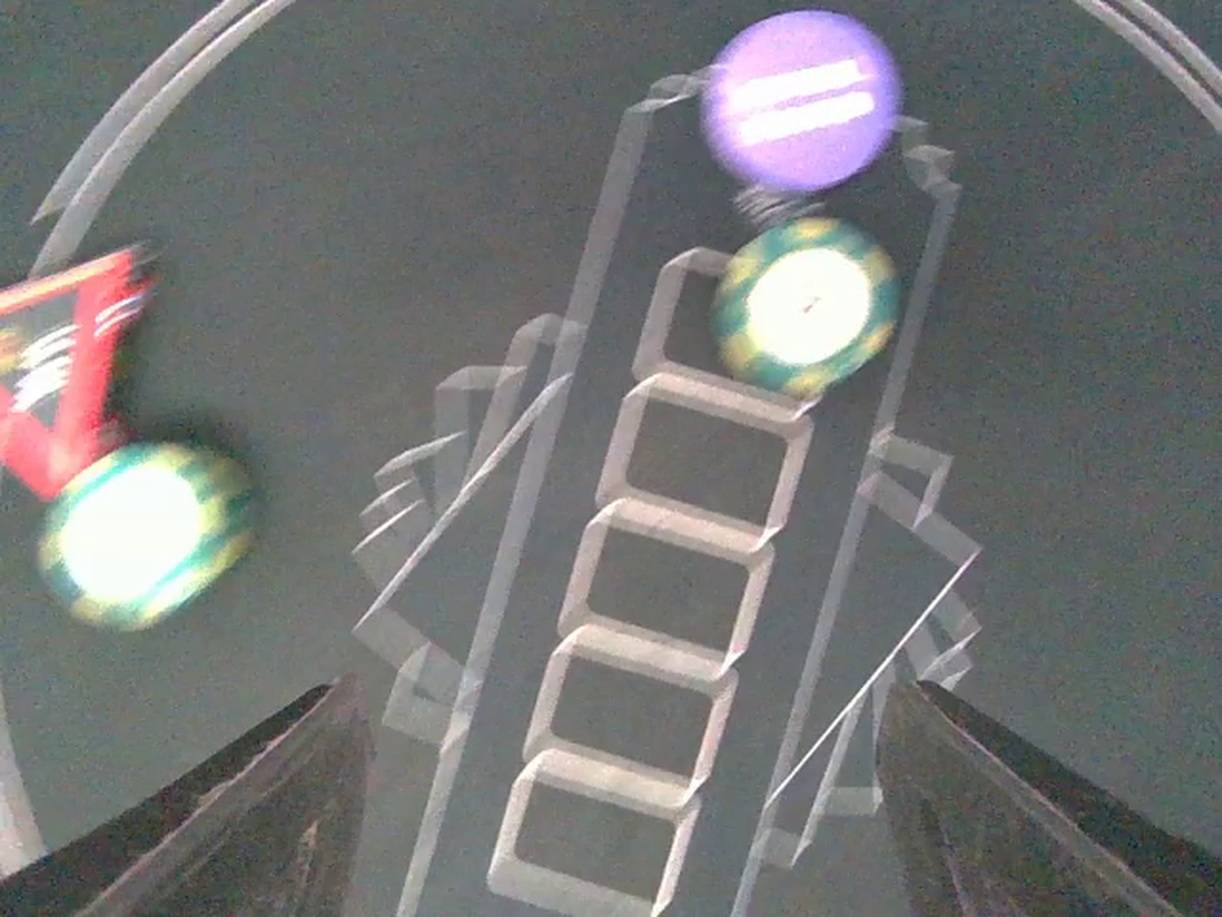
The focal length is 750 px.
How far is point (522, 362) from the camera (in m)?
0.200
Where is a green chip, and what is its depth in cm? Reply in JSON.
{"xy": [806, 306], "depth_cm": 18.4}
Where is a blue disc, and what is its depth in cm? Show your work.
Pixel: (802, 100)
Opposite edges: (701, 101), (900, 101)
Apparent size = 900 - 701 = 199 px
Physical size ≈ 5.2 cm
Distance from the camera = focal length · physical size / apparent size = 750 · 5.2 / 199 = 19.6 cm
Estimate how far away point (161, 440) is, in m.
0.202
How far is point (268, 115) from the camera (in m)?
0.201
